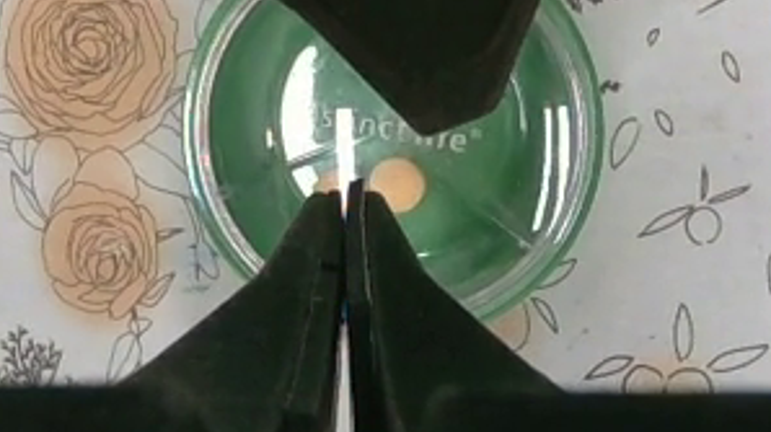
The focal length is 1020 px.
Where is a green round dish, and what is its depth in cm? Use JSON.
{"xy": [490, 195], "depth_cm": 18.5}
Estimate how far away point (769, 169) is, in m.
0.184
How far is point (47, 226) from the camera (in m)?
0.211
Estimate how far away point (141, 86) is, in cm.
20.6
